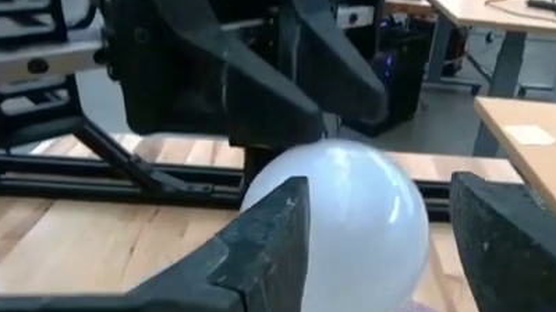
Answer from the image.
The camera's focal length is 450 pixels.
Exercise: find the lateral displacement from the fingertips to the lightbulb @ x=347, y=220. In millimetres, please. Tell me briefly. My estimate is 9 millimetres left.
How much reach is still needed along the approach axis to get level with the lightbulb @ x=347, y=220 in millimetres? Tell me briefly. Around 11 millimetres to go.
